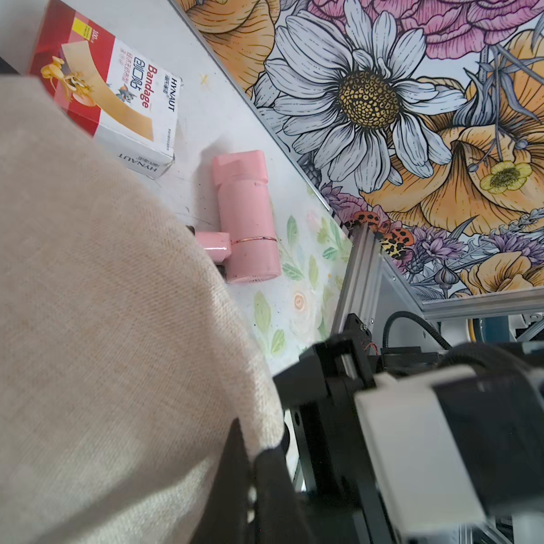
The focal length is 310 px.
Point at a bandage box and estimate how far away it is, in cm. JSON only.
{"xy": [105, 84], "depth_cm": 29.5}
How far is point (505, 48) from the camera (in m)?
0.40
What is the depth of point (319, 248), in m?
0.54
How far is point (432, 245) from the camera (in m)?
0.65
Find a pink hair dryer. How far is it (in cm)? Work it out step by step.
Position in the image: (244, 246)
Edges: (223, 154), (242, 282)
Size in pixels = √((242 - 223)² + (282 - 154)²) = 129 px
True size ≈ 15.9 cm
Depth = focal length · true size / size in pixels = 310 · 15.9 / 129 = 38.2 cm
